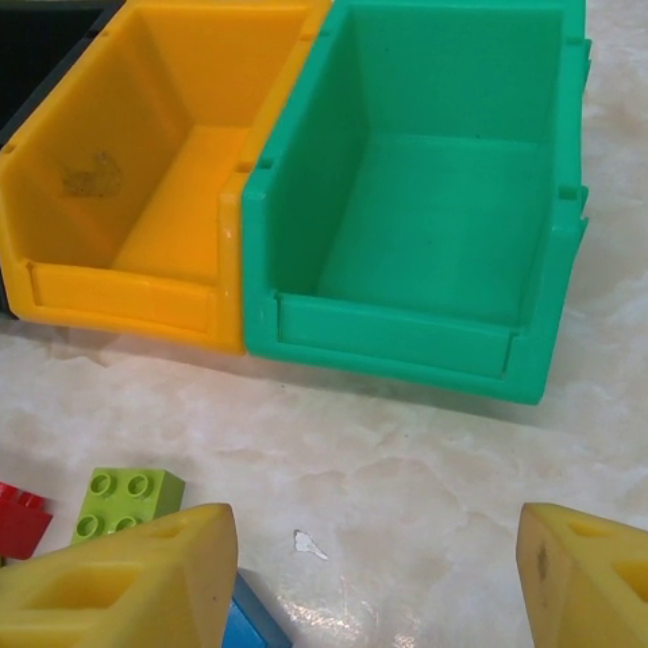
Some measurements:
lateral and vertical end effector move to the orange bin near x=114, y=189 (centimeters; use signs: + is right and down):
[-14.0, -1.7]
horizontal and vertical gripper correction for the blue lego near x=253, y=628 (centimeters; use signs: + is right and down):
[-3.9, 8.6]
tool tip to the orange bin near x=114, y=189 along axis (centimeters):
22.2
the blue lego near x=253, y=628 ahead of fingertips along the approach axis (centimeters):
4.1
